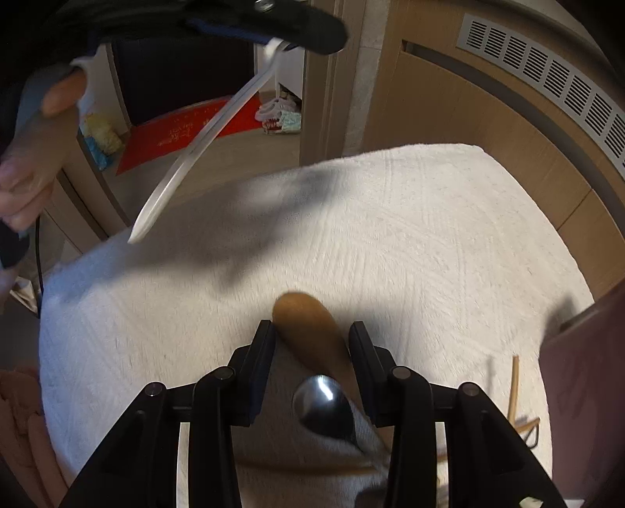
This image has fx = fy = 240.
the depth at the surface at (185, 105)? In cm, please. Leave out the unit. 136.6
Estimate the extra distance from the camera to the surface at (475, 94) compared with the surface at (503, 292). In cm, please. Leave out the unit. 11.2
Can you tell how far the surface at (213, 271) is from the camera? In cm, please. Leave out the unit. 13.6
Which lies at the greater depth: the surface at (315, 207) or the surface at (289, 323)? surface at (315, 207)
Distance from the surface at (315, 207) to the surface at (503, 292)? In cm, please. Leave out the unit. 15.6
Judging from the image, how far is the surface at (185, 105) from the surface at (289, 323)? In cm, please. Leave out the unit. 201.9
